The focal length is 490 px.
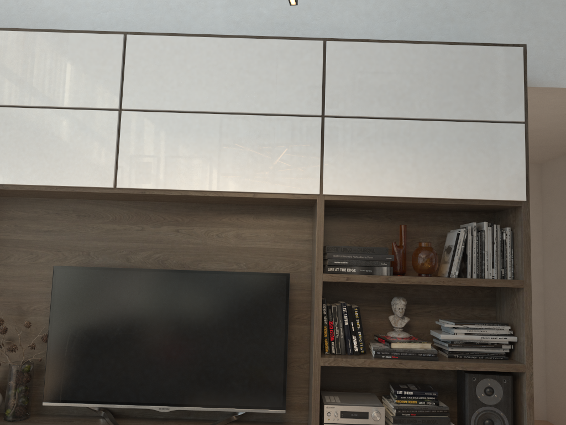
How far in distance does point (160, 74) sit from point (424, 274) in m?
1.65

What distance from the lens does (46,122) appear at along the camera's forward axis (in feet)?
7.89

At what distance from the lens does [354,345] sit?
240 cm

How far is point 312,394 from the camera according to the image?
2309 millimetres

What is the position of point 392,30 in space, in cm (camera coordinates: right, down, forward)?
(63, -105, 282)

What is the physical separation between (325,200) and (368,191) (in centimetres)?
22

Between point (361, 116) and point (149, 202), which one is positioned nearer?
point (361, 116)

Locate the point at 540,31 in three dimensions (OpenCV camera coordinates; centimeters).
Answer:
(148, -104, 282)

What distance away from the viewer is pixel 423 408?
235cm

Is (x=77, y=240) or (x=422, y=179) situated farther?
(x=77, y=240)

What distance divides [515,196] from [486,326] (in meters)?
0.64

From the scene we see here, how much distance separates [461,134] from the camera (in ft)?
7.89

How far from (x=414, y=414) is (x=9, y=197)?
7.90 ft

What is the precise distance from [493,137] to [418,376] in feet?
4.23

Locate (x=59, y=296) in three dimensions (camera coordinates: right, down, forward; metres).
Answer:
(-1.14, 0.43, 2.51)

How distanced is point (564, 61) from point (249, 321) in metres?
2.30

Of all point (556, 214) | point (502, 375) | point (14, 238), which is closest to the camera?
point (502, 375)

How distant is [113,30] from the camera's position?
282 centimetres

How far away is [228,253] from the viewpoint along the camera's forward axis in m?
2.67

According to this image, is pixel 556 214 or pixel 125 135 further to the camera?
pixel 556 214

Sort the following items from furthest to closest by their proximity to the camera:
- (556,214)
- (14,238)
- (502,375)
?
(556,214)
(14,238)
(502,375)

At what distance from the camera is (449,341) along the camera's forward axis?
8.00 feet

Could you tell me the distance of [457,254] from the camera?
96.7 inches
